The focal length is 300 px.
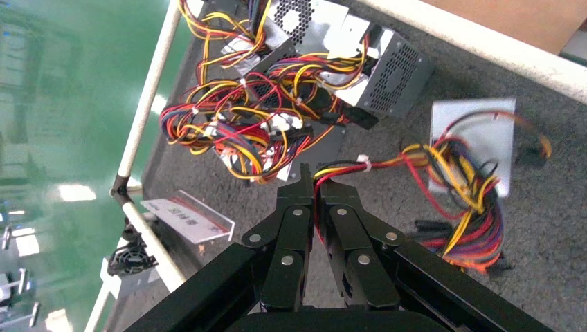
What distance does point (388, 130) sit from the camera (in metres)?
0.40

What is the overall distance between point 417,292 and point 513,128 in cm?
31.4

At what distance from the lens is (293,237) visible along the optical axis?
0.10 meters

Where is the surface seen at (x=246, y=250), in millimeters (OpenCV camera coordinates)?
(-16, 27, 99)

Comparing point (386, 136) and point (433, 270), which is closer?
point (433, 270)

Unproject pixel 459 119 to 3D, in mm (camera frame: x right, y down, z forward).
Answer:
(193, -59, 350)

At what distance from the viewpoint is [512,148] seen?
0.33m

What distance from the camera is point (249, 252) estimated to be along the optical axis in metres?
0.10

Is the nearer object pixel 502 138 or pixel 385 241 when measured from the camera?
pixel 385 241

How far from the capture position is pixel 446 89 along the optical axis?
1.176 feet

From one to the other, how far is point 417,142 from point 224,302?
34.9 cm

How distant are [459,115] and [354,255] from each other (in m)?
0.32

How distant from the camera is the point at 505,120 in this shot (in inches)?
12.88

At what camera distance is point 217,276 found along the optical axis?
88 millimetres

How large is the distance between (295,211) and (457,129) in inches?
12.09

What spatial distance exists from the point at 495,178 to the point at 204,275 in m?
0.35

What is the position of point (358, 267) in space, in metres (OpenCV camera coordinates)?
(0.019, 0.029, 0.089)

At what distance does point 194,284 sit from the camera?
85 mm

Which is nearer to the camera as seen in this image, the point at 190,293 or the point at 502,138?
the point at 190,293

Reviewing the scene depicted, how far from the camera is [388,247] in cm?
10.3

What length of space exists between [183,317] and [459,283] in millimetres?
75
